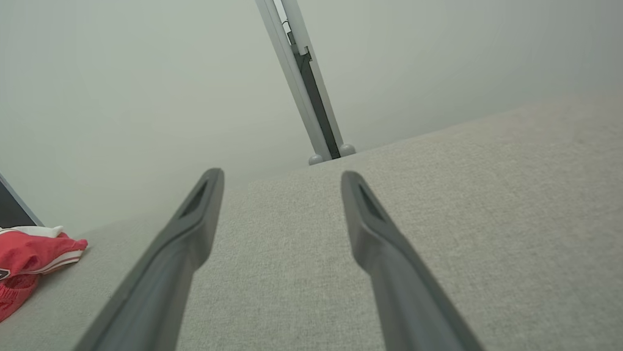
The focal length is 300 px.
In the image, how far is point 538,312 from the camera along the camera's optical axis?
7.42 inches

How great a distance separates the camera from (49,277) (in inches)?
17.36

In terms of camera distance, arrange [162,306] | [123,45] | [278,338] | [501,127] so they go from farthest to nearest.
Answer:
1. [123,45]
2. [501,127]
3. [278,338]
4. [162,306]

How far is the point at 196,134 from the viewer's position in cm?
76.1

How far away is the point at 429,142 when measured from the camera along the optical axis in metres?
0.407

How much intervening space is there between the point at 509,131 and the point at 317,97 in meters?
0.440

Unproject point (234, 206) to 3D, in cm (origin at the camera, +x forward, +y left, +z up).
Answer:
(42.5, 11.1, -4.5)

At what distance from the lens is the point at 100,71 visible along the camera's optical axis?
26.93 inches

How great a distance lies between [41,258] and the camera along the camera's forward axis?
1.301 feet

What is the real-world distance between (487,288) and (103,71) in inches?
33.80

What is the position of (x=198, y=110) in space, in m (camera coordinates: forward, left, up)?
(0.728, 0.287, 0.164)

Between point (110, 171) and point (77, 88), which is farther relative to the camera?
point (110, 171)

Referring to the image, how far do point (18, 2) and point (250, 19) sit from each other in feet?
1.853

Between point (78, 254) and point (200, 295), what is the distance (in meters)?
0.316

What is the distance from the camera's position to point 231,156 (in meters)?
0.789

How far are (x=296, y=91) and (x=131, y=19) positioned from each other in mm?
411

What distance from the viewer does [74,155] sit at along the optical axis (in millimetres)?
803

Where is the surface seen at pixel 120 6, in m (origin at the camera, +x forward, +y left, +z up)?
(0.612, 0.428, 0.380)

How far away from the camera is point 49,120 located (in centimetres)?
75.1

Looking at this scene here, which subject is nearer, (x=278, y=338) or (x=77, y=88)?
(x=278, y=338)

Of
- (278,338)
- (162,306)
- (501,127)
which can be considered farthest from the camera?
(501,127)

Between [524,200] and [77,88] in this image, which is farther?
[77,88]

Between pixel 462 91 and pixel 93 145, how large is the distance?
0.961 meters
